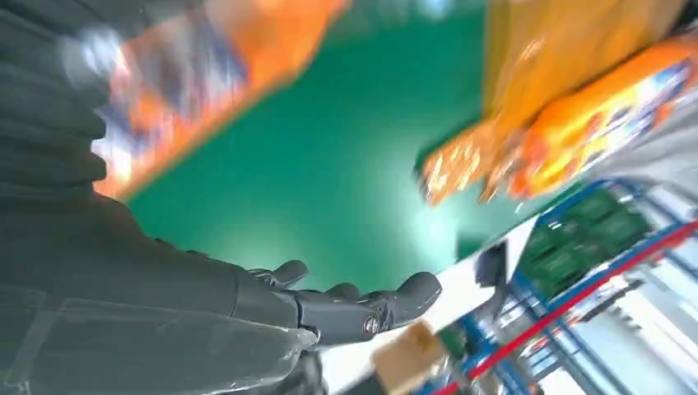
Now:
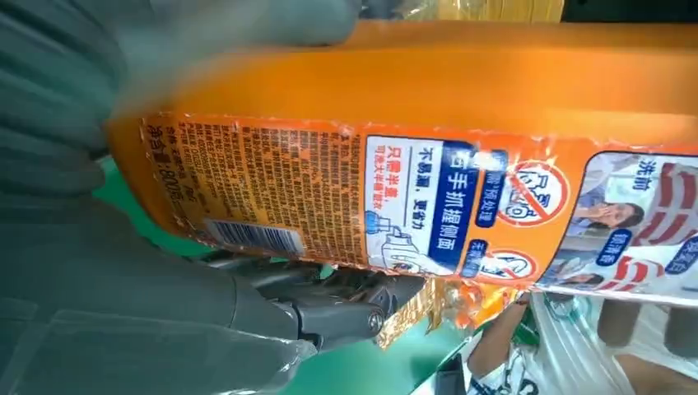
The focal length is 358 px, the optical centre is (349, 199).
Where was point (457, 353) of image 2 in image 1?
[504, 237]
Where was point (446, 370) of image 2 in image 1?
[491, 255]
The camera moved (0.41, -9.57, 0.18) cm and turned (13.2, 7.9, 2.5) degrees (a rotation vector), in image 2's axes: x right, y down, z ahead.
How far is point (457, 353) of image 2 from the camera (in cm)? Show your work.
Match in image 1: (504, 237)
Lens distortion: small
With the camera's turn undone = (504, 237) rotated by (-13.2, -7.9, -2.5) degrees = (458, 314)
Shift in y = 314 − 353 = -39 px
Pixels from centre = 314 − 199 = 115 px
Depth = (focal length × move down − pixels from centre × move ahead) ÷ shift = (358 × (-9.57) − 115 × 0.18) ÷ (-39) = (-3426.06 − 20.7) ÷ (-39) = -3446.76 ÷ (-39) = 88.4 cm
